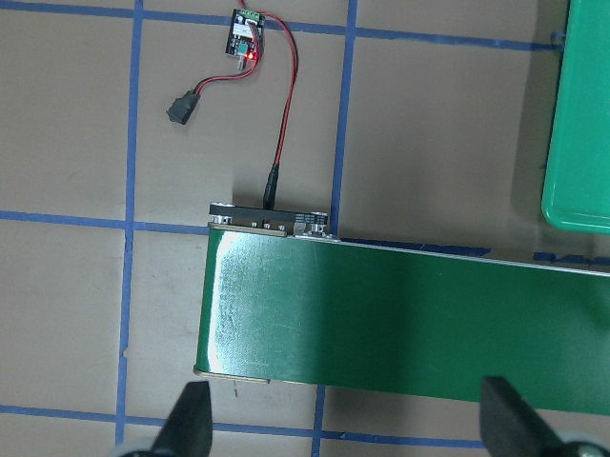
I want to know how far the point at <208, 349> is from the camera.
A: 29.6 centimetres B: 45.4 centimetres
B
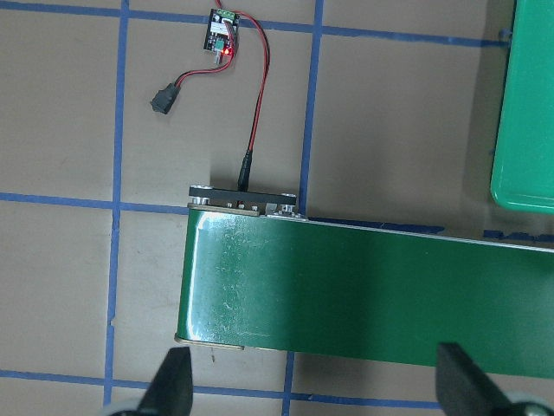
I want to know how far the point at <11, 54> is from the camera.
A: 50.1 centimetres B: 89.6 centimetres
A
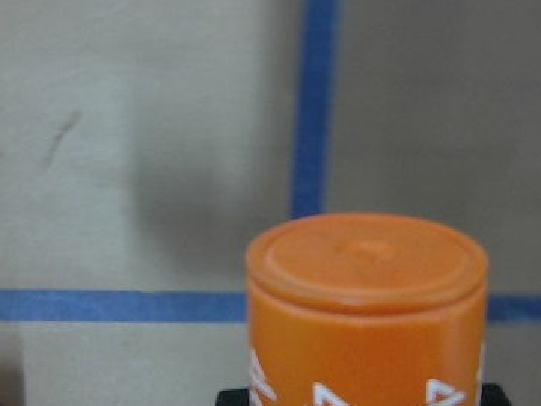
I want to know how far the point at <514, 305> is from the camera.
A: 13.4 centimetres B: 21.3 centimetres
B
